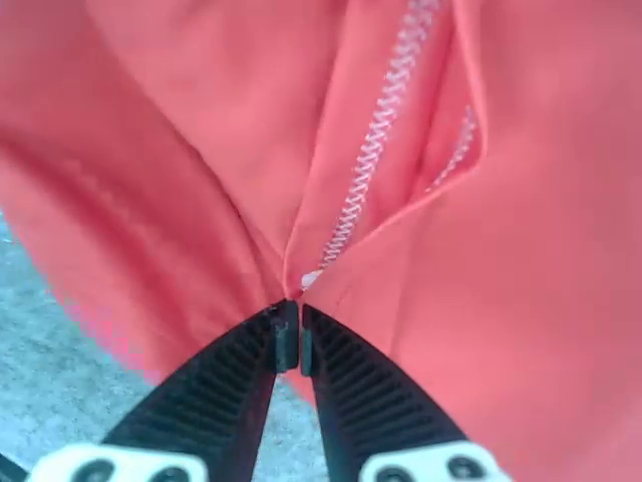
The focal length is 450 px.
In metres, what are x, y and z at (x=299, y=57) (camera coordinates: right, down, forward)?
(-0.005, -0.045, 0.115)

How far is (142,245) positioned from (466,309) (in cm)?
10.9

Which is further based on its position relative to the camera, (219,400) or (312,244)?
(312,244)

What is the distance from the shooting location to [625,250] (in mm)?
143

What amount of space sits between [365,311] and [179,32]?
0.328ft

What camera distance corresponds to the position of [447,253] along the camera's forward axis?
146 mm

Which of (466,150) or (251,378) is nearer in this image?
(251,378)

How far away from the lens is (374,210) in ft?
0.445

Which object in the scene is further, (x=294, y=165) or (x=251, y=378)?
(x=294, y=165)

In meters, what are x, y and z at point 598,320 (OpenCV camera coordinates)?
(0.096, 0.028, 0.156)

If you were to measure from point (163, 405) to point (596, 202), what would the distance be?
130 millimetres

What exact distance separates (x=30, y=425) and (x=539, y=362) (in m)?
0.216

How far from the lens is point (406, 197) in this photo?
13.6cm

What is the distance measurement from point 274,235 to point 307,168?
0.081 ft

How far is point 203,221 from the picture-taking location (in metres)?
0.143

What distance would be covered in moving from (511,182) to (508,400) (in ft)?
0.296

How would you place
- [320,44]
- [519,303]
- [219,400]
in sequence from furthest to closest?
[519,303], [320,44], [219,400]

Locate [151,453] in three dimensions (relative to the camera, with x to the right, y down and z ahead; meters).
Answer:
(-0.027, 0.035, 0.074)

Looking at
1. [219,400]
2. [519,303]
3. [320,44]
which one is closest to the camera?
[219,400]

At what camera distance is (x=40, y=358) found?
182mm

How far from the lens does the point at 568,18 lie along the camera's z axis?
115 millimetres

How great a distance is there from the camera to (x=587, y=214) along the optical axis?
139mm

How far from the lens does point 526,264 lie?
0.148 metres
